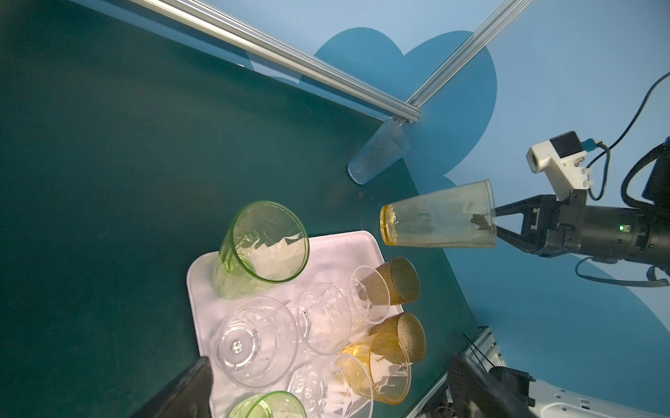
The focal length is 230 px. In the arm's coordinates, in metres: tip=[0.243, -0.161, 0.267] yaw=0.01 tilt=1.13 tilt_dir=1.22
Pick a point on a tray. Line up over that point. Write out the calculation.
Tray: at (340, 251)
Spot straight below the gripper: (201, 368)
Gap right in the picture ≈ 0.205 m
Gap up in the picture ≈ 0.189 m
Picture right, in the arm's axes = (cos(yaw), sin(yaw)) = (cos(0.01), sin(0.01)) = (1.000, 0.010)
Picture up, in the arm's axes = (-sin(yaw), cos(yaw)) = (-0.010, 1.000)
Move = gap right × picture right + gap up × picture up = 0.205 × (1.000, 0.010) + 0.189 × (-0.010, 1.000) = (0.203, 0.191) m
Goal = tip + move = (0.243, -0.161) + (0.203, 0.191) = (0.446, 0.030) m
Distance to move = √(0.203² + 0.191²) = 0.279 m
Lined up before moving (within 0.02 m)? 0.279 ≥ 0.02, so no
